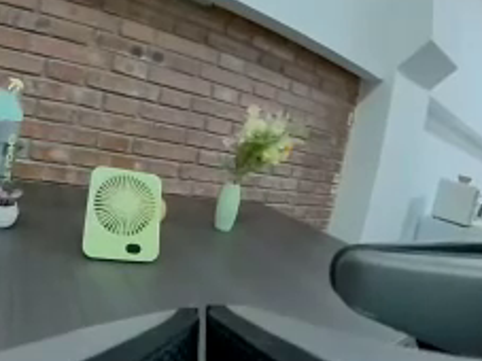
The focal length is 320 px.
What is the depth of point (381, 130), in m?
1.41
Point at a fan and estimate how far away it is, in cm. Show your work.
Location: (124, 213)
Edge pixels: (86, 211), (160, 220)
Apparent size = √((160 − 86)² + (220 − 211)²) = 75 px
True size ≈ 13.2 cm
Depth = focal length × true size ÷ apparent size = 320 × 13.2 ÷ 75 = 56.3 cm
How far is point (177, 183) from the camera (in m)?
1.10
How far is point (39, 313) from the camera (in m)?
0.33
